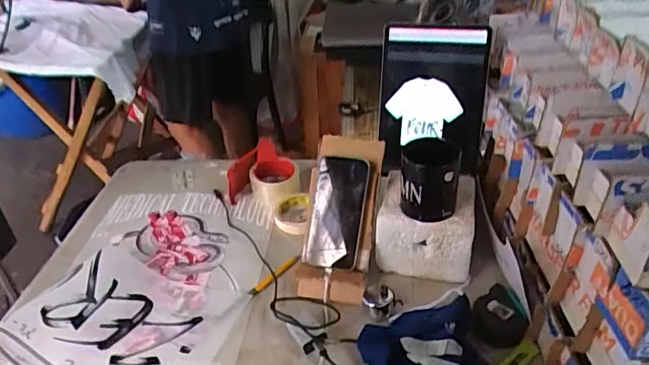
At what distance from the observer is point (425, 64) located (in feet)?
2.70

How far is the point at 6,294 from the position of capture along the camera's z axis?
1033mm

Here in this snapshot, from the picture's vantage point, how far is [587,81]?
0.61 metres

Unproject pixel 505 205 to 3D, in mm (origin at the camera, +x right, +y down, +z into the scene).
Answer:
(291, 37, 815)

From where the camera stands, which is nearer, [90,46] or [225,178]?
[225,178]

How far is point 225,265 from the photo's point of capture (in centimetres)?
86.4

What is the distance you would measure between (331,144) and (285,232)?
19.3cm

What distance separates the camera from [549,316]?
0.64 m

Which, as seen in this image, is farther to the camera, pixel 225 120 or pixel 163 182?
pixel 225 120

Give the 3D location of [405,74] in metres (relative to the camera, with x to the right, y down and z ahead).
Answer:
(0.135, -0.180, 0.845)

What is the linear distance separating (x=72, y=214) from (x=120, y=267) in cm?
145.3

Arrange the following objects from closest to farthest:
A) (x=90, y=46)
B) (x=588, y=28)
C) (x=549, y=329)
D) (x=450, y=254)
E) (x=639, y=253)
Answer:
1. (x=639, y=253)
2. (x=588, y=28)
3. (x=549, y=329)
4. (x=450, y=254)
5. (x=90, y=46)

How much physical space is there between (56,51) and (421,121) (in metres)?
1.49

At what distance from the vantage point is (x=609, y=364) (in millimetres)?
534

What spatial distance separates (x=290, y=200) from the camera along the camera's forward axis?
98.7cm

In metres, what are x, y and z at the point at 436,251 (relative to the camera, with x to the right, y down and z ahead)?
(0.168, 0.103, 0.760)

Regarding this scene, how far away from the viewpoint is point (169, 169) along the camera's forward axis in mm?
1088

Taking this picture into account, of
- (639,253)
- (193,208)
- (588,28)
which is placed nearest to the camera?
(639,253)

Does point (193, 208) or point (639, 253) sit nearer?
point (639, 253)

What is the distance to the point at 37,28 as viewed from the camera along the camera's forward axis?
188.9 cm

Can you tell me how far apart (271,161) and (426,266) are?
38.8 cm

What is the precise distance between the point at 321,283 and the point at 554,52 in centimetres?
47.2

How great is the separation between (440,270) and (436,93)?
0.923ft
